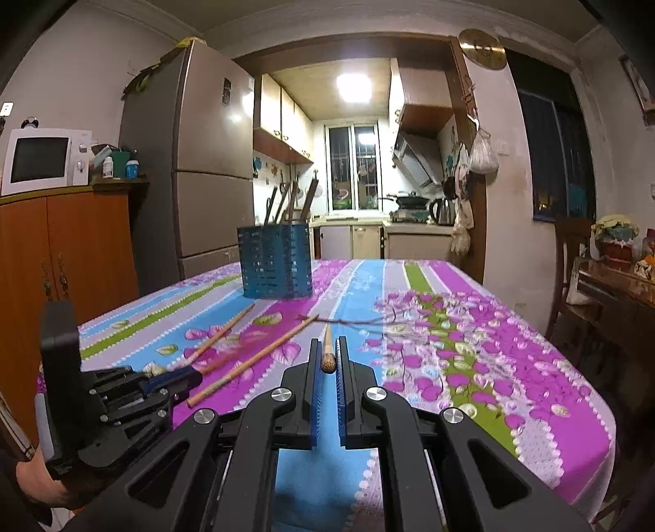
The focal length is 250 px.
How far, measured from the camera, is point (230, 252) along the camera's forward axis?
3.808 feet

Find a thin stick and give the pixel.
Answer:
(326, 352)

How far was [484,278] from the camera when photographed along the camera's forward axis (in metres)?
1.267

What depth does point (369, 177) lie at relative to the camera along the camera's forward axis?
3431 mm

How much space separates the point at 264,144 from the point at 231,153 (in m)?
1.396

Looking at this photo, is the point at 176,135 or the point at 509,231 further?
the point at 509,231

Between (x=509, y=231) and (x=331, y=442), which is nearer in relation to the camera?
(x=331, y=442)

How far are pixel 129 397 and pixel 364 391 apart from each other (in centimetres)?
22.2

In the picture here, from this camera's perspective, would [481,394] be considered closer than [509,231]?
Yes

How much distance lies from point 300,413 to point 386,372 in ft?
0.563

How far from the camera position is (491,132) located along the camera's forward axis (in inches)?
41.24

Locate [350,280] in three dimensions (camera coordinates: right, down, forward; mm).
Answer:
(55, 5, 570)

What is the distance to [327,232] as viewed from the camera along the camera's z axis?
3.168 metres

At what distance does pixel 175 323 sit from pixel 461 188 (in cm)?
151.6

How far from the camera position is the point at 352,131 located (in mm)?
3267

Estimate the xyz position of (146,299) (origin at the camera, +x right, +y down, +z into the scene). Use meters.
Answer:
(-0.428, 0.050, 0.492)

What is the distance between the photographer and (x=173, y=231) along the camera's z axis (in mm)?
864

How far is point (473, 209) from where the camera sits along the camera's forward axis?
4.146 feet
